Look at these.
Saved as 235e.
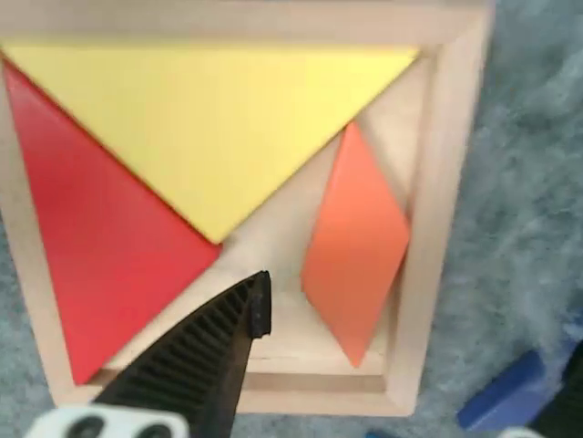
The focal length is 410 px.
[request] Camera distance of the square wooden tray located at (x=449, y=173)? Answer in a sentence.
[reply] The square wooden tray located at (x=449, y=173) has a depth from the camera of 11.2 centimeters.
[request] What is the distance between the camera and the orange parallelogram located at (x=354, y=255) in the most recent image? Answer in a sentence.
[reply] Looking through the camera, the orange parallelogram located at (x=354, y=255) in the most recent image is about 12.3 centimeters away.
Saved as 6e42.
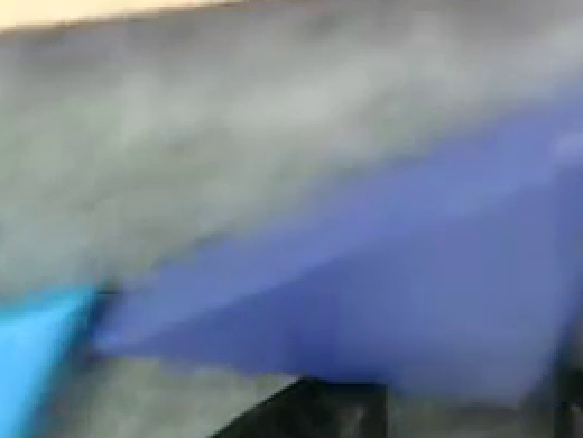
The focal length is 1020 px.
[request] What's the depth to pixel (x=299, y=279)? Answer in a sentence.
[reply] The camera sees pixel (x=299, y=279) at a depth of 12.2 centimeters.
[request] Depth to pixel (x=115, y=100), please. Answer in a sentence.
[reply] Pixel (x=115, y=100) lies at roughly 11.9 centimeters from the camera.
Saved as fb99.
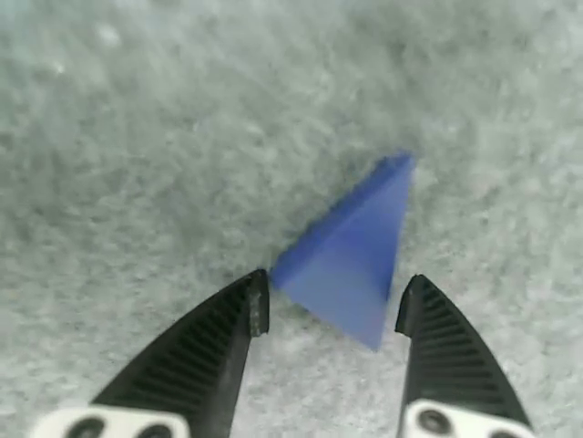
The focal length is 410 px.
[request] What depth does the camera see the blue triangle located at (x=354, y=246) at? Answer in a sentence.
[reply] Measured from the camera, the blue triangle located at (x=354, y=246) is 11.9 centimeters away.
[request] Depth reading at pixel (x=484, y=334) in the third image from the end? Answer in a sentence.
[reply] The camera's distance to pixel (x=484, y=334) in the third image from the end comes out to 13.9 centimeters.
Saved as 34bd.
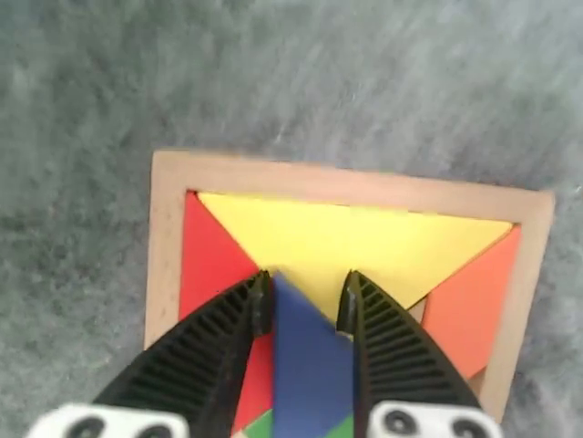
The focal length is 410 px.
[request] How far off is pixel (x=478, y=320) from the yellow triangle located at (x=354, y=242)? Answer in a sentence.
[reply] Measured point to point, the yellow triangle located at (x=354, y=242) and pixel (x=478, y=320) are 5.2 centimeters apart.
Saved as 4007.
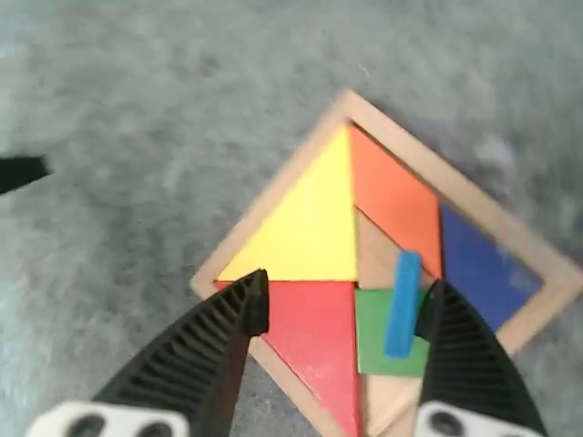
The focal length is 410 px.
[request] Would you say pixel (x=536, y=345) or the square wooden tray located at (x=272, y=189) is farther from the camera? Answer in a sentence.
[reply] Comparing pixel (x=536, y=345) with the square wooden tray located at (x=272, y=189), the object at greater depth is the square wooden tray located at (x=272, y=189).
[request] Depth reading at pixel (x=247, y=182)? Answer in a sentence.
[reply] Relative to the camera, pixel (x=247, y=182) sits at a depth of 21.5 centimeters.
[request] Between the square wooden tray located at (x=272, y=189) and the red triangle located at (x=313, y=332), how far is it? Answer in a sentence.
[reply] The segment joining the red triangle located at (x=313, y=332) and the square wooden tray located at (x=272, y=189) has a length of 7.0 centimeters.
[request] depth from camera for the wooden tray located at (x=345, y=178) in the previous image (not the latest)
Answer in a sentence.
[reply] The wooden tray located at (x=345, y=178) in the previous image (not the latest) has a depth from the camera of 12.6 centimeters.
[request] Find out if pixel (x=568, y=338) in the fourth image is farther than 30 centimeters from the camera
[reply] no
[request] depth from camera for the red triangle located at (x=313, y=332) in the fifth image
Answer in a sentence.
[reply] The distance between the lens and the red triangle located at (x=313, y=332) in the fifth image is 18.9 centimeters.
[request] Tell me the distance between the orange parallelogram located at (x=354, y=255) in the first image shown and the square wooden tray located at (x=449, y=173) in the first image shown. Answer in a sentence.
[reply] The square wooden tray located at (x=449, y=173) in the first image shown lies at a distance from the orange parallelogram located at (x=354, y=255) in the first image shown of about 3.5 centimeters.
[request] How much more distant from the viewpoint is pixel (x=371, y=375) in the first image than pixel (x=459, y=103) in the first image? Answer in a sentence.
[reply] The camera's distance to pixel (x=371, y=375) in the first image is greater than its distance to pixel (x=459, y=103) in the first image by 4.1 centimeters.
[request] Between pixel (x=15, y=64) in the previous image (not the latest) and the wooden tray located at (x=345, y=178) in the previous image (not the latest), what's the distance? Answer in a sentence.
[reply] Going straight from pixel (x=15, y=64) in the previous image (not the latest) to the wooden tray located at (x=345, y=178) in the previous image (not the latest) covers 10.3 centimeters.
